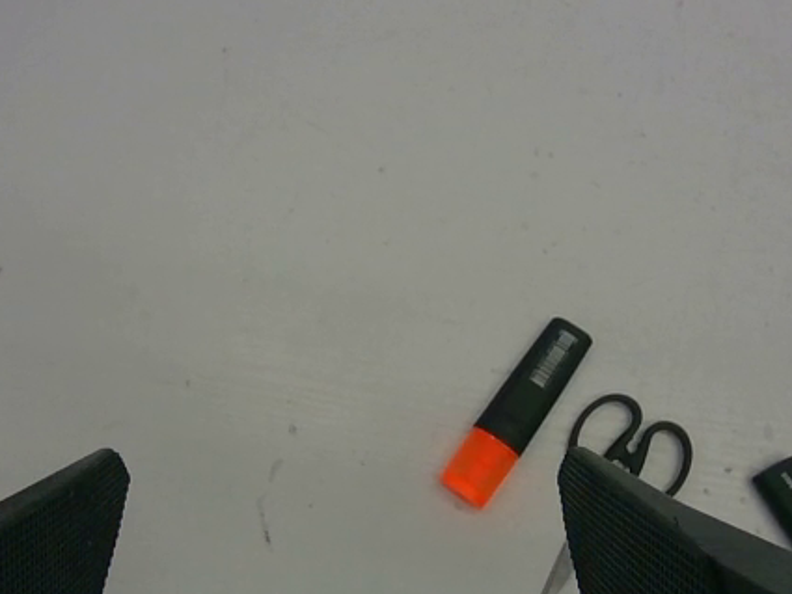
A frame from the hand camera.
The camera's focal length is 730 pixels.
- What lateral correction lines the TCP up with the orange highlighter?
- right 0.067 metres
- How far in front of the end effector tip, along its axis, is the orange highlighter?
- 0.130 metres
